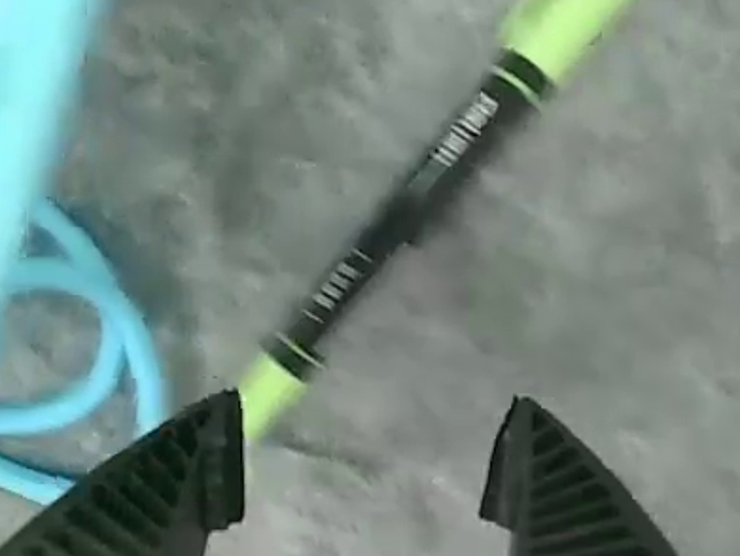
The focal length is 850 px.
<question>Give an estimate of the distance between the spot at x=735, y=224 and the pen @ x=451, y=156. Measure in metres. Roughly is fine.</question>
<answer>0.06 metres.</answer>
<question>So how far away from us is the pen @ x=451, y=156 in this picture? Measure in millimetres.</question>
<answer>170 millimetres.</answer>
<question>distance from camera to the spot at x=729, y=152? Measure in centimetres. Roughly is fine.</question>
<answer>18 centimetres.</answer>
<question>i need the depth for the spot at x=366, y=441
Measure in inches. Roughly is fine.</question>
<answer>7 inches.</answer>
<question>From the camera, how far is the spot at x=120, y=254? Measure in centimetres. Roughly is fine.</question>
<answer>17 centimetres.</answer>
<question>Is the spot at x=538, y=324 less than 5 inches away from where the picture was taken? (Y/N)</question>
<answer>N.</answer>
